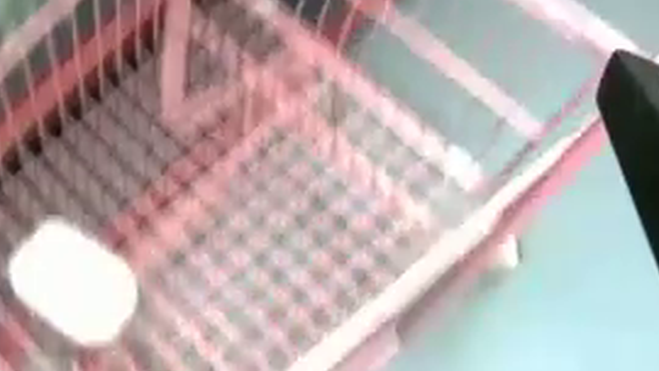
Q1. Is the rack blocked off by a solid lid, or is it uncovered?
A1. Uncovered

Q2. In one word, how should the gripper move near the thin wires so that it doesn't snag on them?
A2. Slowly

Q3. From this vantage point, how far off is the spot at x=626, y=277? No need to be exact.
A3. 1.4 metres

Q4. How far away does the spot at x=591, y=218 sit from the point where this was shot? No need to be exact.
A4. 1.4 metres

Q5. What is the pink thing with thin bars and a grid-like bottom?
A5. A wire rack or basket

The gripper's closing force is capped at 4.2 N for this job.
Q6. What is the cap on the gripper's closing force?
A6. The gripper's closing force is capped at 4.2 N.

Q7. What's the depth of the spot located at x=74, y=277 in this frame? No need to be exact.
A7. 0.6 metres

Q8. the depth at the spot at x=538, y=325? No need to be exact.
A8. 1.3 metres

